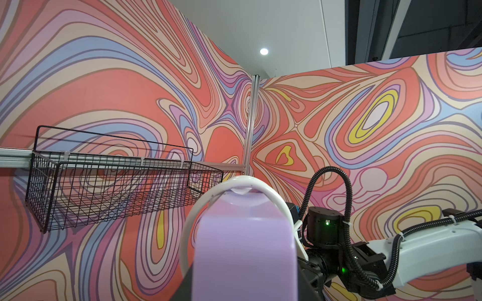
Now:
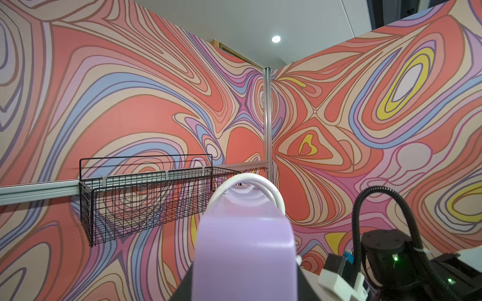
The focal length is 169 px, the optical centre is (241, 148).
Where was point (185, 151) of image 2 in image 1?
[164, 140]
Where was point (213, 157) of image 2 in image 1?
[193, 152]
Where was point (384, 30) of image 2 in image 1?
[363, 66]
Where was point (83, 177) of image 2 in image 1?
[37, 148]
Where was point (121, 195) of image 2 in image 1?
[83, 177]
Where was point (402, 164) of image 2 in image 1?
[363, 185]
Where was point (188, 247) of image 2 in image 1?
[151, 246]
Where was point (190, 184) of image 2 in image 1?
[165, 176]
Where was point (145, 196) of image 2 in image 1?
[112, 182]
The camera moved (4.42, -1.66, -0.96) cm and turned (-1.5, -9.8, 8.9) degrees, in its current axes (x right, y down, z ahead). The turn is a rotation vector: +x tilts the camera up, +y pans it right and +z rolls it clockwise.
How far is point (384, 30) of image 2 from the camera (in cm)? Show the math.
Same point in image 1: (363, 66)
Lens distortion: small, but non-square pixels can throw off triangulation
Depth by eye ≈ 63.0 cm
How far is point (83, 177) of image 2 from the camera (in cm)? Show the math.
Same point in image 1: (37, 148)
Lens distortion: small
With the camera's turn undone = (37, 148) rotated by (1.5, 9.8, -8.9) degrees = (98, 168)
Parallax in x = 98 − 83 = 15 px
Pixels from centre = 98 − 241 = -143 px
Depth = (focal length × move right − pixels from centre × move ahead) ÷ parallax = (169 × 4.42 − (-143) × (-0.96)) ÷ 15 = (746.98 − 137.28) ÷ 15 = 609.7 ÷ 15 = 40.6 cm
